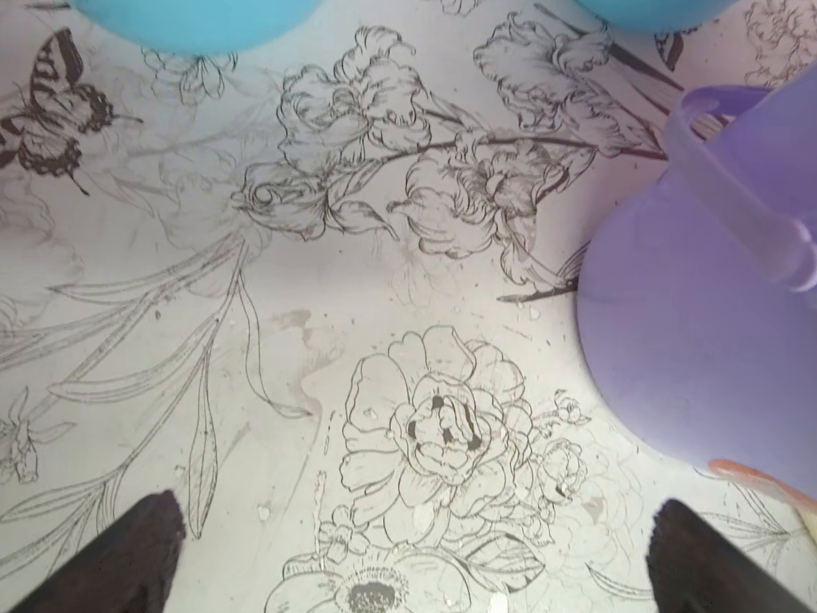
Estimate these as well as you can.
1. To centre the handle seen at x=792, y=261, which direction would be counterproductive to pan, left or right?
Left.
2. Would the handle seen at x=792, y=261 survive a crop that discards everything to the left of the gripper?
Yes.
